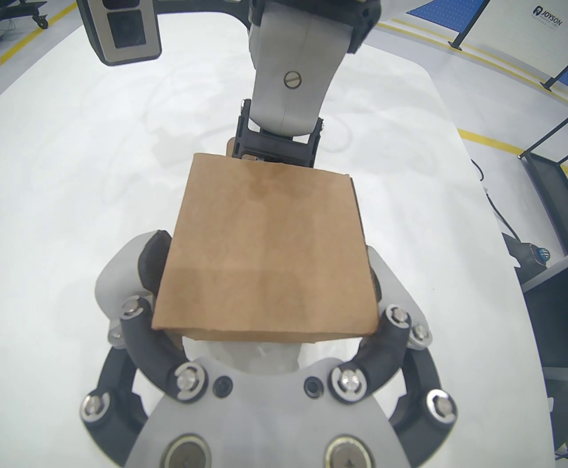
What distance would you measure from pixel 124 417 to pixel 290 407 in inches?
2.04

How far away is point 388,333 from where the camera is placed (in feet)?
0.242

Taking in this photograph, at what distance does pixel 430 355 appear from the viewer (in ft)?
0.248

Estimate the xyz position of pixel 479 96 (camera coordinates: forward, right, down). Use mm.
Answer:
(1642, 1780, -1209)

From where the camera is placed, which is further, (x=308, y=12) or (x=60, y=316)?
(x=60, y=316)

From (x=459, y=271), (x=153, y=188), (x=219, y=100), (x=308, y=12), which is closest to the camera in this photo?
(x=308, y=12)

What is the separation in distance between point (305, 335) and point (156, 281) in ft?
0.207

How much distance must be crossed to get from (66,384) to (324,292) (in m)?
0.159

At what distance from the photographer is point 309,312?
0.077 metres

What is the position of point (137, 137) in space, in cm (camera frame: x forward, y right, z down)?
(19.9, -12.9, -9.7)

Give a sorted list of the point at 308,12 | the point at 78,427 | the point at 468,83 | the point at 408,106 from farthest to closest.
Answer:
the point at 468,83 → the point at 408,106 → the point at 78,427 → the point at 308,12

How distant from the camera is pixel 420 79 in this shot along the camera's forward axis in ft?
1.236

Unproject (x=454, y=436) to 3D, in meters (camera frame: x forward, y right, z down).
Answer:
(0.135, 0.132, 0.144)

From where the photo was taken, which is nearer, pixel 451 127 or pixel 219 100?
pixel 219 100

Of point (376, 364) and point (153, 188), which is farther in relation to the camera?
point (153, 188)

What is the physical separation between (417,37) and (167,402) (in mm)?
3461

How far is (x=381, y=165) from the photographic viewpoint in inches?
9.67

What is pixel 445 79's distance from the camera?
5.587ft

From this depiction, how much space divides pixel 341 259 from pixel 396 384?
0.408ft

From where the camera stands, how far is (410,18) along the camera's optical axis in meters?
2.267

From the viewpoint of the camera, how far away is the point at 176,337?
0.264 feet

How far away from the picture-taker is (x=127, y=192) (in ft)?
0.568

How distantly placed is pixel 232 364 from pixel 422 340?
0.358ft
